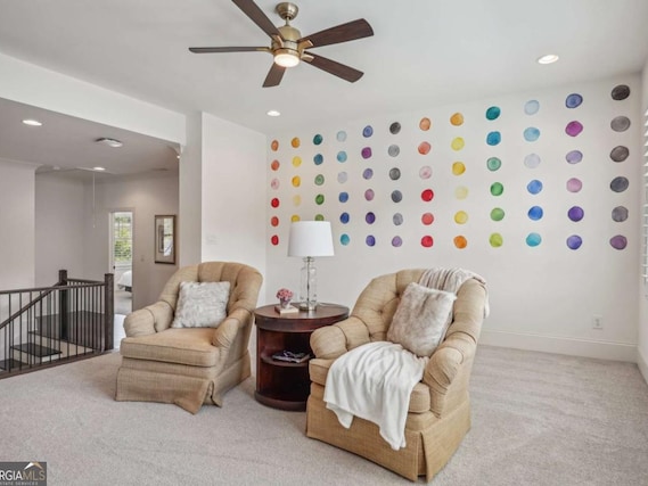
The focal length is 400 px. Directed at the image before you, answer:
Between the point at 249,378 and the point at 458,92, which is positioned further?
the point at 458,92

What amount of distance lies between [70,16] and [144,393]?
2589 millimetres

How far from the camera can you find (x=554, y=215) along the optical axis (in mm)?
3854

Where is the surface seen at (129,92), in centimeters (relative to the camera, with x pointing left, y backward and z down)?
(198, -416, -153)

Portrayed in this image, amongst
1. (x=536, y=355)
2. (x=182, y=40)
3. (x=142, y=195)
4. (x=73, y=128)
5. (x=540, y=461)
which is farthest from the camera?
(x=142, y=195)

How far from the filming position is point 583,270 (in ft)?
12.3

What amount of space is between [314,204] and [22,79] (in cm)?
316

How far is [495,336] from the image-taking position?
417 cm

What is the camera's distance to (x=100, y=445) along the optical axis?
7.38ft

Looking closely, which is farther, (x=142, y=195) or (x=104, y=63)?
(x=142, y=195)

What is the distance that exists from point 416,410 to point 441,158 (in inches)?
127

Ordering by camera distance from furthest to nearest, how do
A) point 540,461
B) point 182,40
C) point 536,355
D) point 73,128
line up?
point 73,128
point 536,355
point 182,40
point 540,461

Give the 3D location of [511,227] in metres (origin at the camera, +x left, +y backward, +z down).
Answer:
(-1.93, -4.06, -0.16)

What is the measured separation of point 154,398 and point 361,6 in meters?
2.94

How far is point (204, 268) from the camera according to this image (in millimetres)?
3625

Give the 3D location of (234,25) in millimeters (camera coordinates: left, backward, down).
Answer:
(626, -2835, -1522)

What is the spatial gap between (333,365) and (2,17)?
3.15 metres

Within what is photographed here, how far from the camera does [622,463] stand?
1993 millimetres

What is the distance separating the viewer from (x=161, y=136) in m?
4.63

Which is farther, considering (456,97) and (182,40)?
(456,97)

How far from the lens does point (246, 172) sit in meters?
5.39

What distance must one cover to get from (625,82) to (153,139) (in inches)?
190

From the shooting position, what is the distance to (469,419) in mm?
2353
